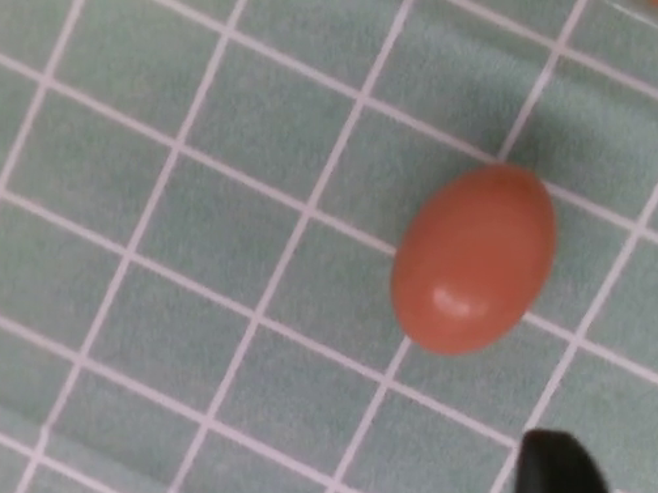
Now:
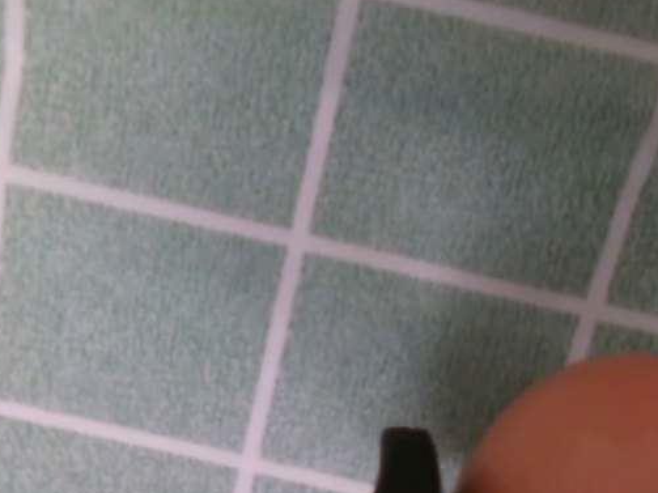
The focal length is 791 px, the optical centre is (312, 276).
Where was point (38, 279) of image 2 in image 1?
[229, 89]
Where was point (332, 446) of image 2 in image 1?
[354, 210]
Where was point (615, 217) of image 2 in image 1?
[518, 118]
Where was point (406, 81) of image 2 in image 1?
[431, 29]
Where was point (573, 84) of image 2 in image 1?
[509, 48]
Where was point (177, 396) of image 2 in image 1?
[281, 166]
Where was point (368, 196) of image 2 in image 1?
[401, 82]
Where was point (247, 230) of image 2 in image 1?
[338, 86]
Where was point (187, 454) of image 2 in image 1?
[278, 198]
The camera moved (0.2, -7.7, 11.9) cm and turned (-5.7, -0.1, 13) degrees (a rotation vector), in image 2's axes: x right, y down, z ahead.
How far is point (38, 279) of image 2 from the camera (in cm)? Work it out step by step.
In image 1: (229, 89)
Lens distortion: small
With the camera's turn undone = (229, 89) rotated by (5.7, 0.1, -13) degrees = (178, 29)
Shift in y = 29 - 279 = -250 px
Pixels from centre = 29 - 276 = -247 px
Depth = (focal length * move down - pixels from centre * move ahead) / shift = (791 * (-7.7) - (-247) * 11.9) / (-250) = (-6090.7 - (-2939.3)) / (-250) = -3151.4 / (-250) = 12.6 cm
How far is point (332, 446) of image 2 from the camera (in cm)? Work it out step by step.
In image 1: (354, 210)
Lens distortion: small
With the camera's turn undone = (354, 210) rotated by (5.7, 0.1, -13) degrees = (331, 122)
Shift in y = 122 - 446 = -324 px
Pixels from centre = 122 - 276 = -154 px
Depth = (focal length * move down - pixels from centre * move ahead) / shift = (791 * (-7.7) - (-154) * 11.9) / (-324) = (-6090.7 - (-1832.6)) / (-324) = -4258.1 / (-324) = 13.1 cm
